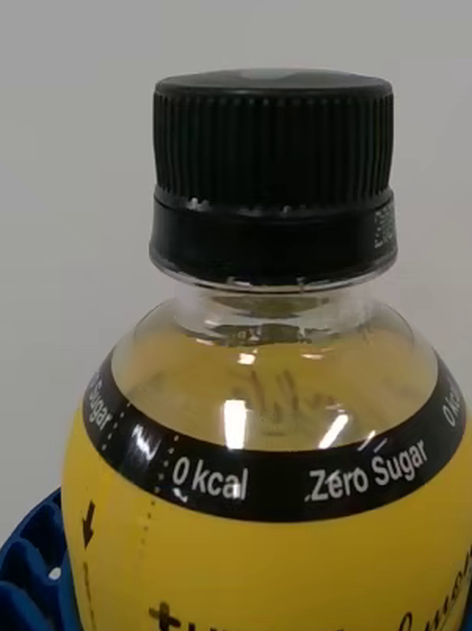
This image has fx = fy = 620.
Along the camera's viewing axis, pixel (94, 27) is 20.3 cm out.
From the look of it, pixel (452, 178) is 19.5 cm from the camera.
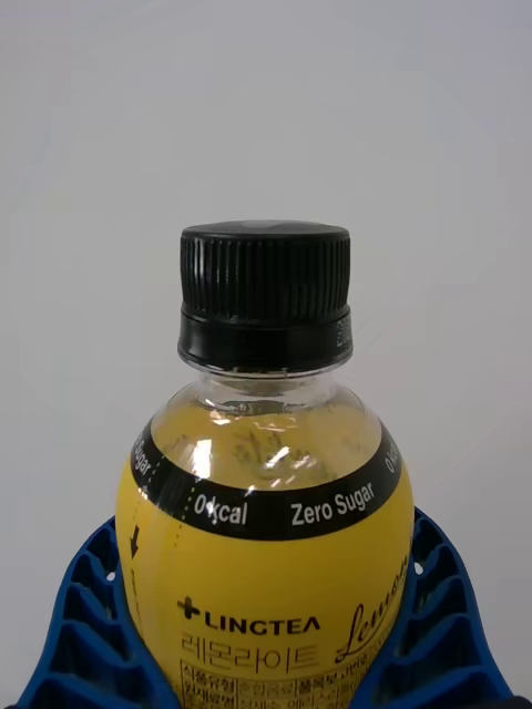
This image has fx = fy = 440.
Along the camera's viewing axis, pixel (470, 124) is 31.9 cm out.
From the look of it, pixel (53, 203) is 38.1 cm from the camera.
